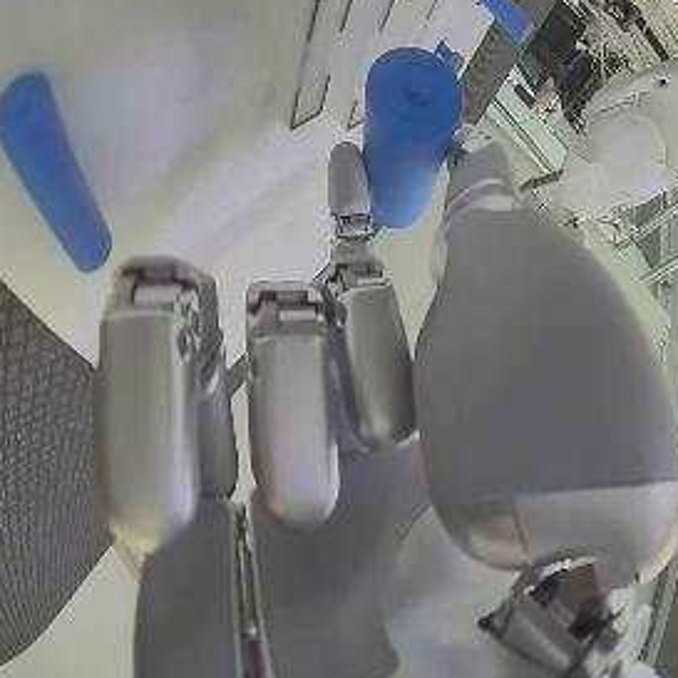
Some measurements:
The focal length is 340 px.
Depth to the point at 165,80, please. (Unit: centimetres)
The camera is 8.1 cm from the point at 165,80.

i need the depth for the point at 304,100
(Unit: centimetres)
Its depth is about 11.9 cm.

I want to know how far the point at 227,40 is from the camera. (Unit: centimetres)
Estimated at 8.5 cm.

In the actual world, the point at 440,43 is how far from the point at 304,100? (Unit: centimetres)
Around 13.9 cm.

Give me the difference in range between the point at 239,162 and the point at 254,105, the first being farther. (Unit: centimetres)
Approximately 2.1 cm.

The point at 254,105 from the point at 165,80, distance? (Unit: centimetres)
Best guess: 4.3 cm.

Compute the norm of the vector from the point at 239,162 to the point at 331,21. (Unit: centimetres)
~6.5 cm

